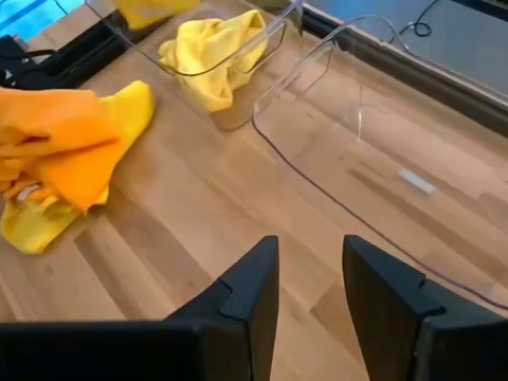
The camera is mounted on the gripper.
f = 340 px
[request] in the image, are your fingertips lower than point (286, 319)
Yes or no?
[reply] No.
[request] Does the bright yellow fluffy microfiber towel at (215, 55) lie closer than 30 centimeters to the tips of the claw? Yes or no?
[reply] No.
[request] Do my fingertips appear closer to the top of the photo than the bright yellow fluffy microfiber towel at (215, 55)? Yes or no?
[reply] No.
